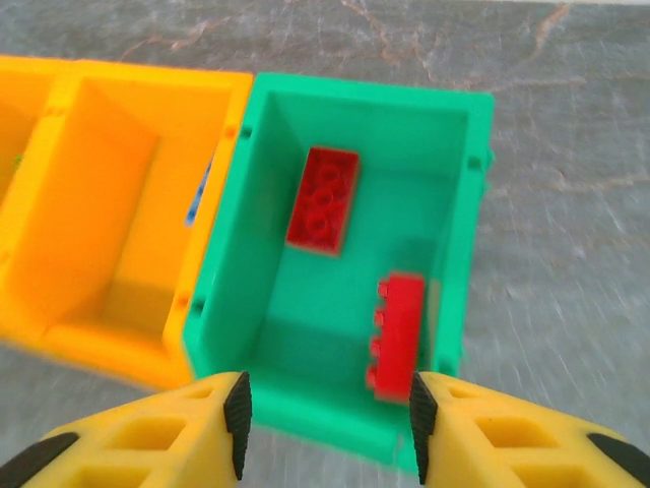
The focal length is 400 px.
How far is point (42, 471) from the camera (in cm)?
5.4
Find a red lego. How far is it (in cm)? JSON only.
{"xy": [330, 175], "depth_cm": 24.6}
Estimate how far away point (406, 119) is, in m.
0.198
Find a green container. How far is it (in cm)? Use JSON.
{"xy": [280, 312], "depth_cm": 25.4}
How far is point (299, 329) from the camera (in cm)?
25.0
